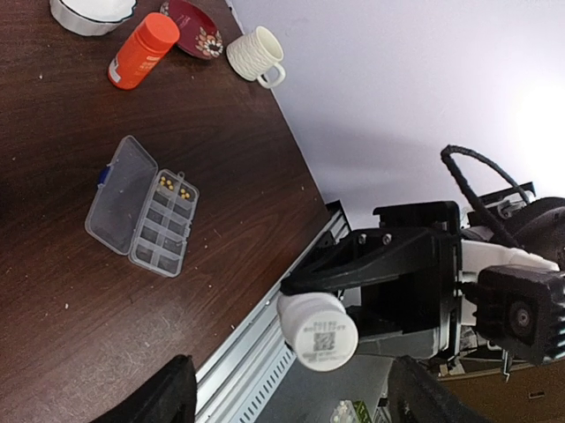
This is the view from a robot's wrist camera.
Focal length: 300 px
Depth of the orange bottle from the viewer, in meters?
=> roughly 0.276 metres
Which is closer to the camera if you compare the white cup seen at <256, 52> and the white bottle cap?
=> the white bottle cap
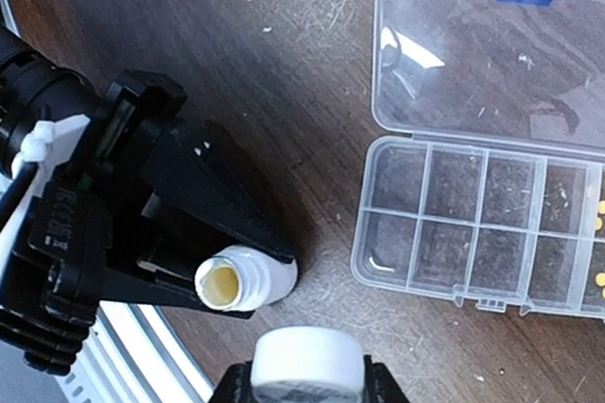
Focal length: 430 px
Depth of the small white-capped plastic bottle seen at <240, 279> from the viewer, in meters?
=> roughly 0.161 metres
